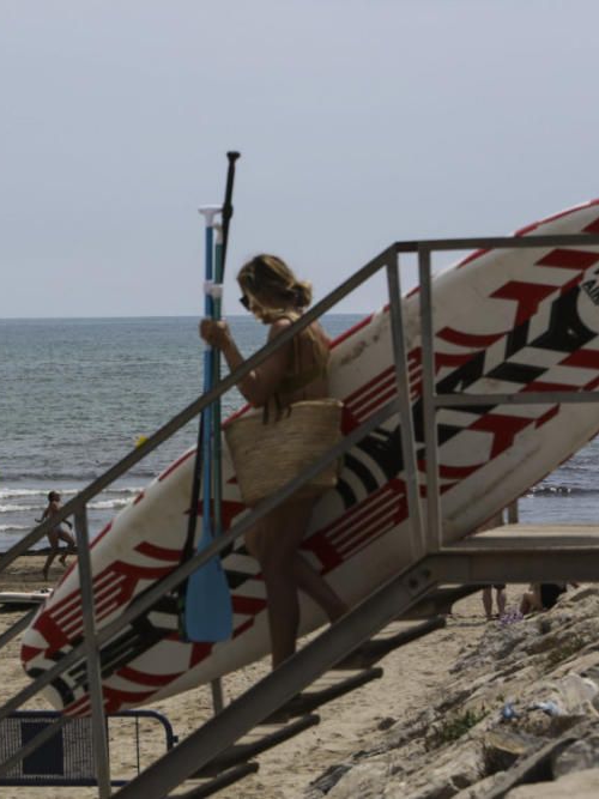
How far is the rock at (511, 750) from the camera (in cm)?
1468.7
